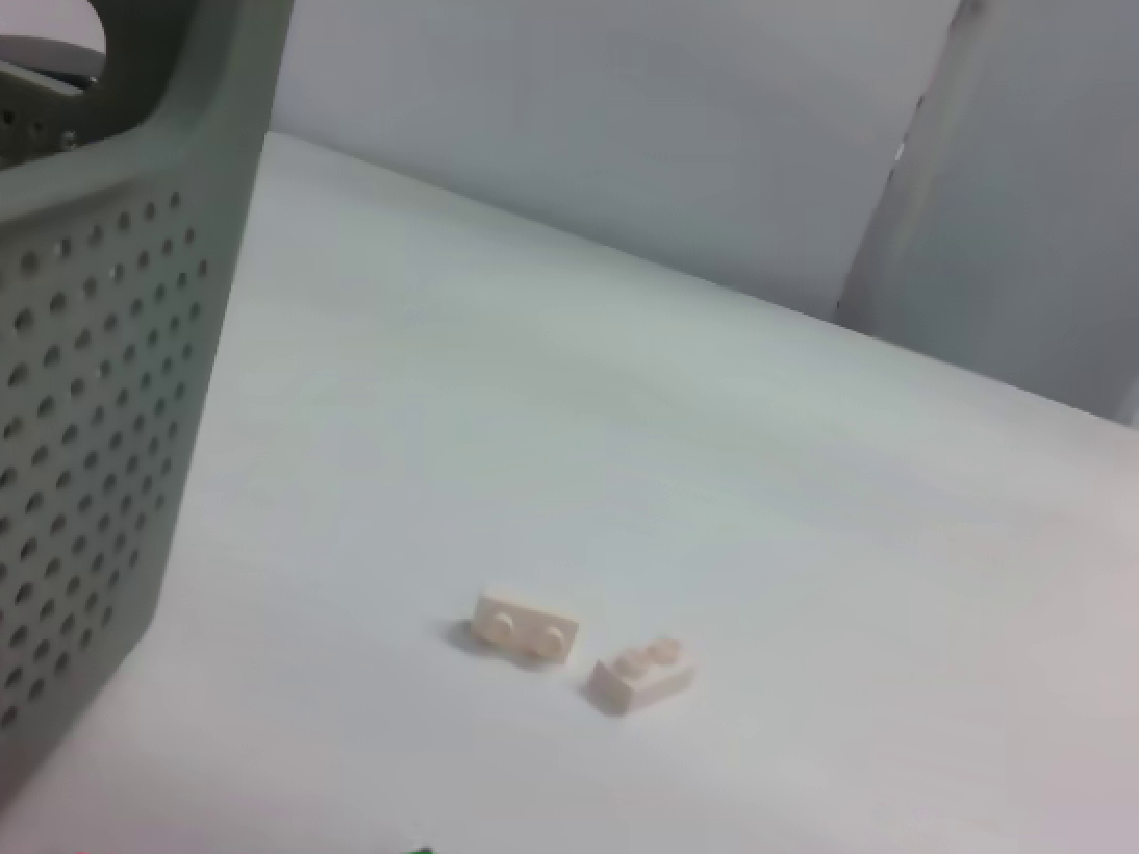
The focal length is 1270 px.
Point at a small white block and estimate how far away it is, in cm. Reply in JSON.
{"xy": [507, 623], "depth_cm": 38.3}
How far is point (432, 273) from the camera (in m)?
0.680
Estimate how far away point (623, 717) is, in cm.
37.2
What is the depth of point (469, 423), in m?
0.525
